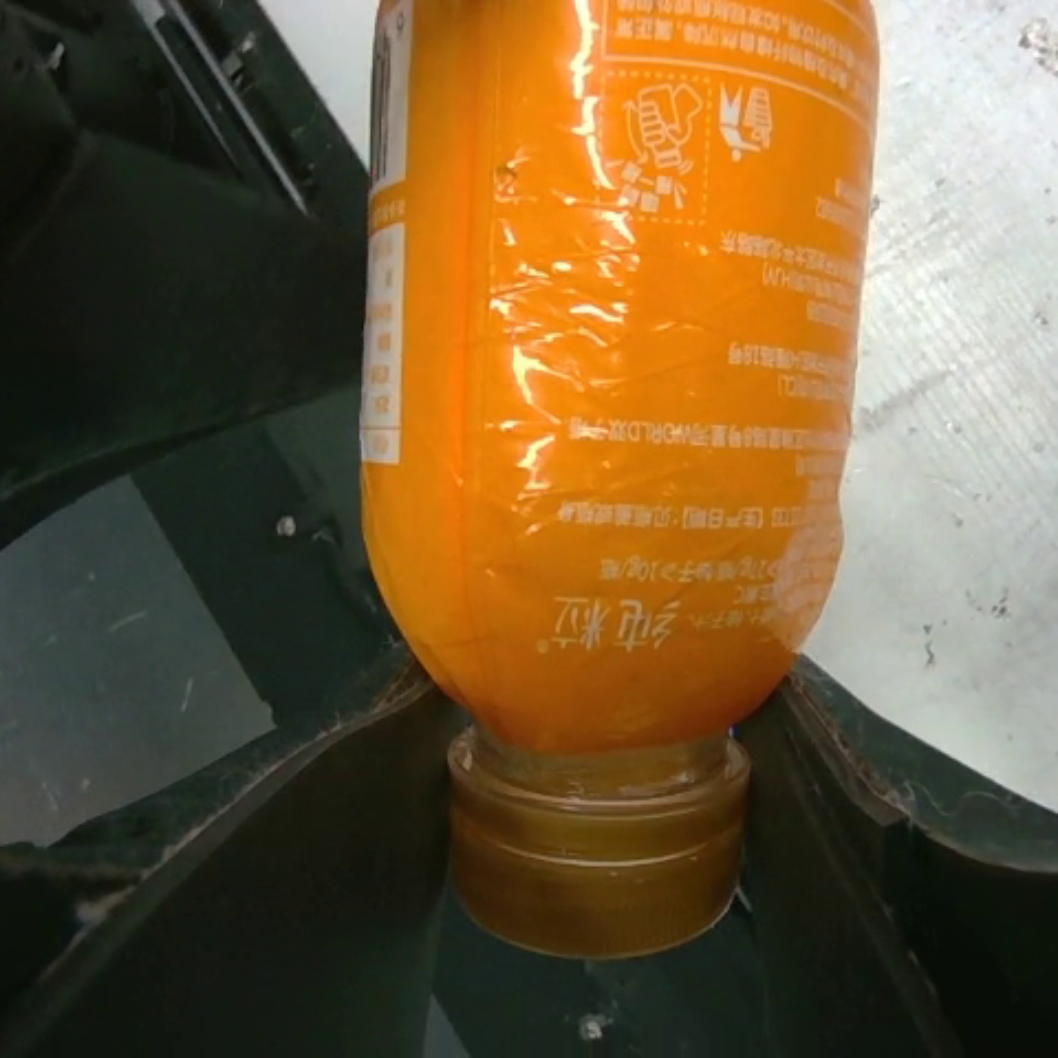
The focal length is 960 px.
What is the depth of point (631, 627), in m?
0.098
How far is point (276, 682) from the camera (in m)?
0.415
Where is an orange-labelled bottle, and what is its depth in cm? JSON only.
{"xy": [620, 142], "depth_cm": 9.2}
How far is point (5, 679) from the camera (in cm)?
46.0
